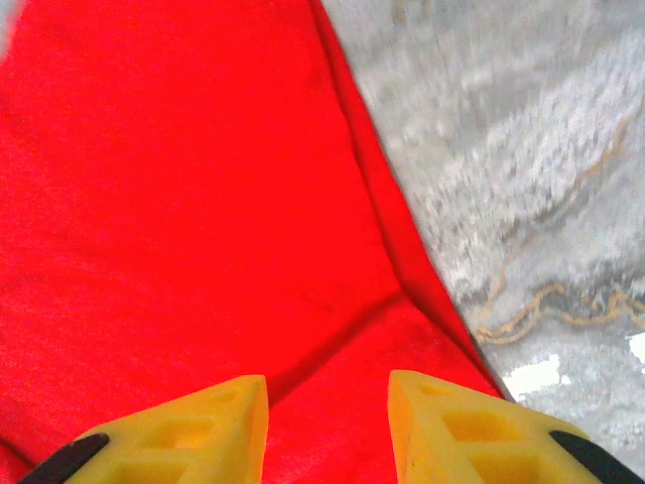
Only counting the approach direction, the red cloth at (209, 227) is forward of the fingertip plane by 11.6 centimeters.
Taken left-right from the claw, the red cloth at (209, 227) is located 5.9 centimeters left.
